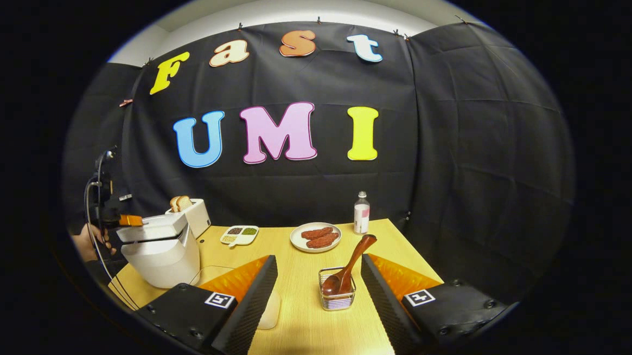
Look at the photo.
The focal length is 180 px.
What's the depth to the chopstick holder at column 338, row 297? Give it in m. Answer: 0.271 m
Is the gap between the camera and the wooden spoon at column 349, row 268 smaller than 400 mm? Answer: yes
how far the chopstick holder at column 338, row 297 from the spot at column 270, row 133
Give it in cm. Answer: 76.0 cm
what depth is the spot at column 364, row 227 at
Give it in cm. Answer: 63.6 cm
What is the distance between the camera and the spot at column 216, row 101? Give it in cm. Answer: 69.6 cm
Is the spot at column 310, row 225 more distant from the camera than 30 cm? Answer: yes
